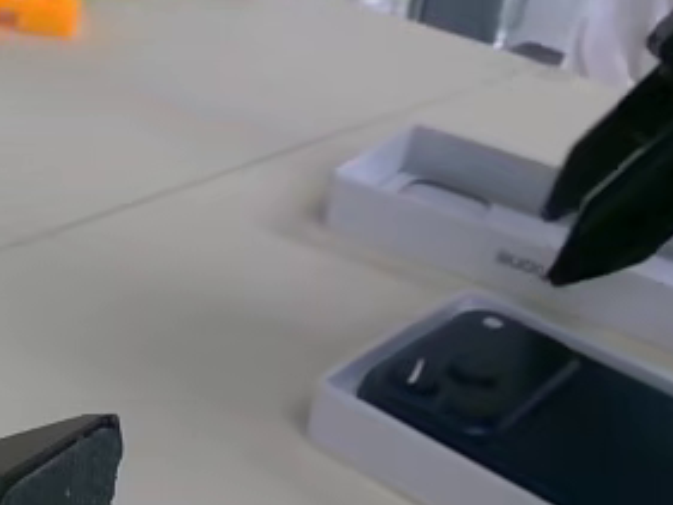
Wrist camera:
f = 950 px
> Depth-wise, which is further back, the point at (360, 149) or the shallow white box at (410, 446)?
The point at (360, 149).
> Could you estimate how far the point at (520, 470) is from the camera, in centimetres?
24 cm.
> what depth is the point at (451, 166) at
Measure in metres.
0.44 m.
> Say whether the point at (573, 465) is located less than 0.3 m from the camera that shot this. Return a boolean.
True
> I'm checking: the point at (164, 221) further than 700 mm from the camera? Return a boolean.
False
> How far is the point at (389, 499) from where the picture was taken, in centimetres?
25 cm.
